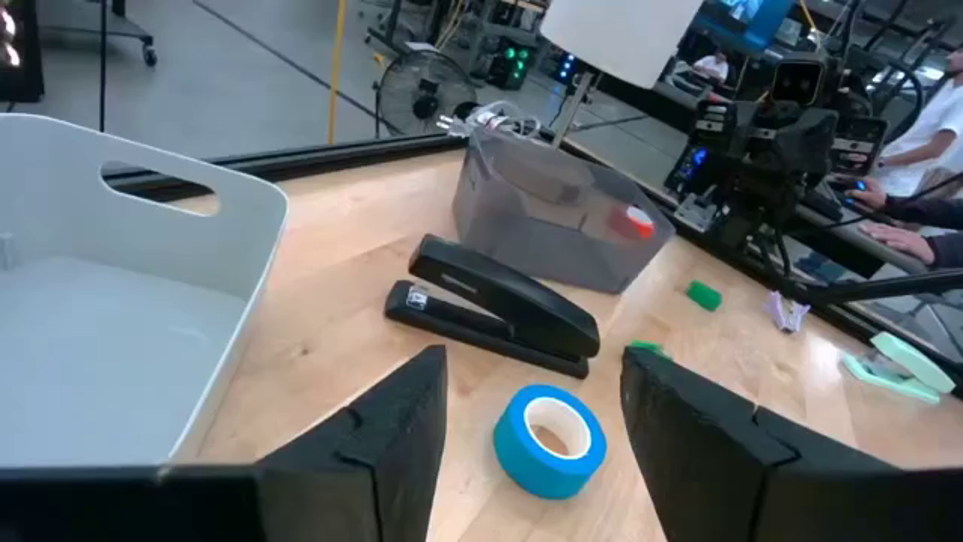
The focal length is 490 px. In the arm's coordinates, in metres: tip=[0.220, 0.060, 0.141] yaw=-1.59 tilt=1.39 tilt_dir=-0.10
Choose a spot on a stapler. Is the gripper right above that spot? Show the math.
Stapler: pixel (497, 307)
Going straight down, the gripper lands: below the image
Error right in the image ≈ 0.042 m
Error up in the image ≈ 0.189 m
Image right, in the arm's axes = (cos(yaw), sin(yaw)) = (cos(-1.59), sin(-1.59)) = (-0.019, -1.000)
Image up, in the arm's axes = (-sin(yaw), cos(yaw)) = (1.000, -0.019)
Move = error right × image right + error up × image up = 0.042 × (-0.019, -1.000) + 0.189 × (1.000, -0.019) = (0.188, -0.046) m
Goal = tip + move = (0.220, 0.060) + (0.188, -0.046) = (0.408, 0.014) m
Distance to move = √(0.188² + (-0.046)²) = 0.194 m
Lined up (within 0.02 m)? 0.194 ≥ 0.02, so no
